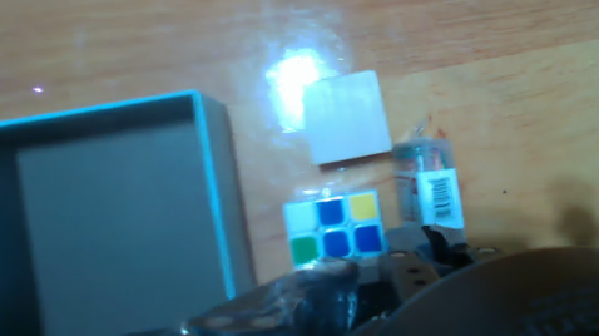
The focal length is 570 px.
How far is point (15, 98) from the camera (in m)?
0.393
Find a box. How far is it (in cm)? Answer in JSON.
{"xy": [94, 187], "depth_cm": 38.6}
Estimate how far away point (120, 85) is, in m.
0.393
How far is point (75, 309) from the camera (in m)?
0.381
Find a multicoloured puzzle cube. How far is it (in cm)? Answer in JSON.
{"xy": [333, 225], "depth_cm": 32.9}
